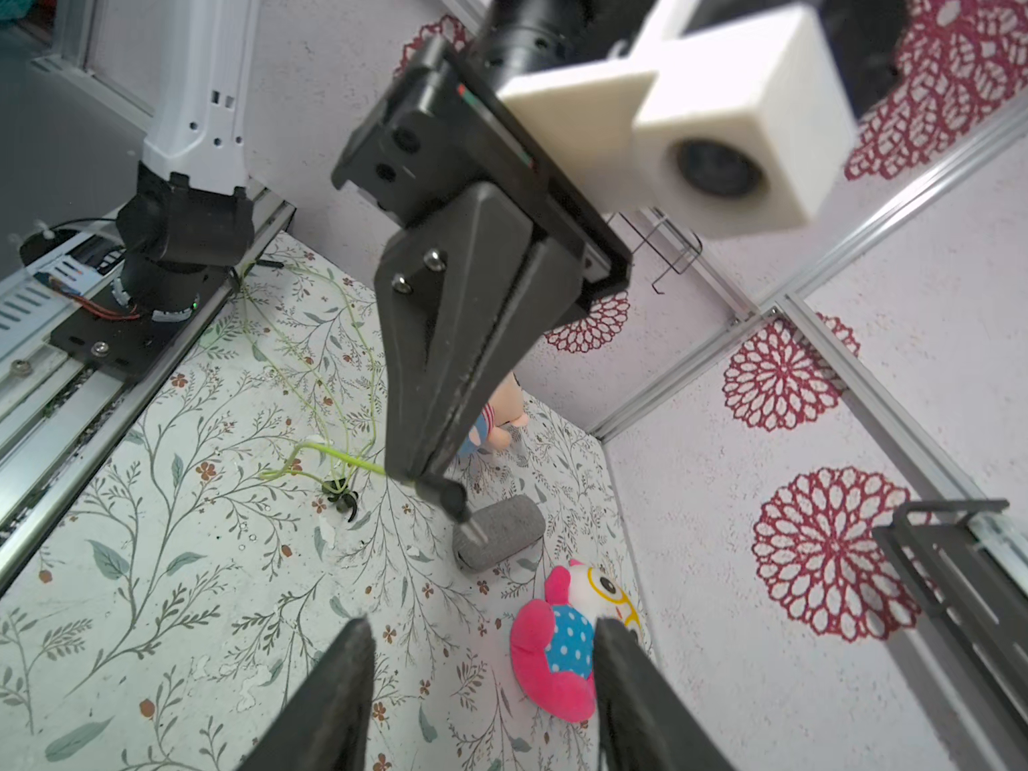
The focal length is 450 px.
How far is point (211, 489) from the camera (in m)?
0.394
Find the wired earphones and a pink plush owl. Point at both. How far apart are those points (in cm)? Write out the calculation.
Wired earphones: at (327, 451), depth ~ 46.9 cm
Pink plush owl: at (558, 650), depth ~ 46.9 cm
Difference in the image plane ~ 31.0 cm
Depth difference = 46.9 - 46.9 = 0.0 cm
Total distance = sqrt(difference in the image plane**2 + depth difference**2) = sqrt(31.0**2 + 0.0**2) = 31.0 cm
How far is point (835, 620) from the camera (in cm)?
56.1
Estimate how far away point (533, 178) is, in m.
0.138
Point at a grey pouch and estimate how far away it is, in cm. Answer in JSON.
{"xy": [497, 533], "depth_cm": 54.8}
